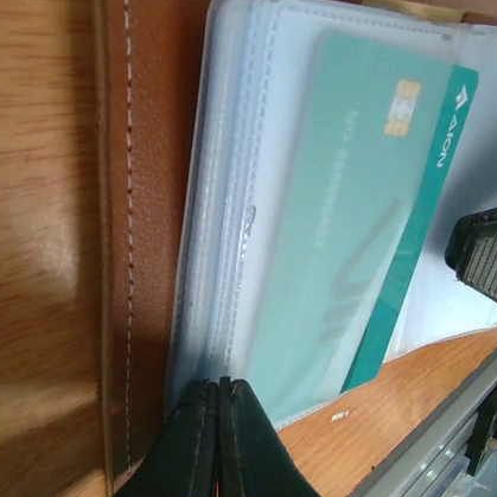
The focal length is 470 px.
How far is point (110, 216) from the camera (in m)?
0.070
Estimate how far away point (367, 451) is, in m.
0.197
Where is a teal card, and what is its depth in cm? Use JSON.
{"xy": [375, 154], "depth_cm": 9.3}
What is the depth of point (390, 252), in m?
0.111
